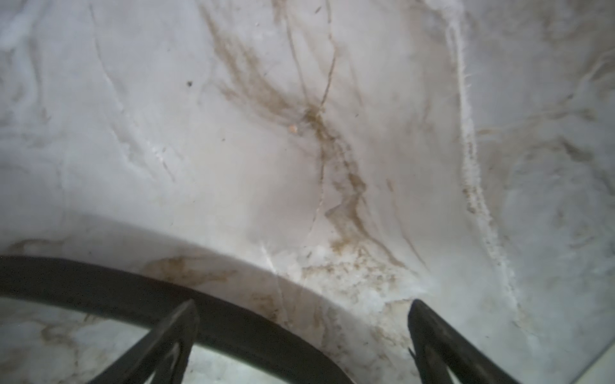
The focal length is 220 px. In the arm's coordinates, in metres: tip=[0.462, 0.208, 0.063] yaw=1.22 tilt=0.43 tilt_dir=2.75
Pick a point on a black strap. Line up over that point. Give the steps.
Black strap: at (99, 279)
Spot straight below the gripper: (303, 274)
Error right in the picture ≈ -0.121 m
Error up in the picture ≈ -0.001 m
Picture right, in the arm's axes = (cos(yaw), sin(yaw)) = (cos(1.22), sin(1.22)) = (0.344, 0.939)
Picture up, in the arm's axes = (-sin(yaw), cos(yaw)) = (-0.939, 0.344)
Move = error right · picture right + error up · picture up = -0.121 · (0.344, 0.939) + (-0.001) · (-0.939, 0.344) = (-0.041, -0.114) m
Goal = tip + move = (0.462, 0.208) + (-0.041, -0.114) = (0.421, 0.094) m
Length of the move = √((-0.041)² + (-0.114)²) = 0.121 m
Already lined up (within 0.02 m)? 0.121 ≥ 0.02, so no
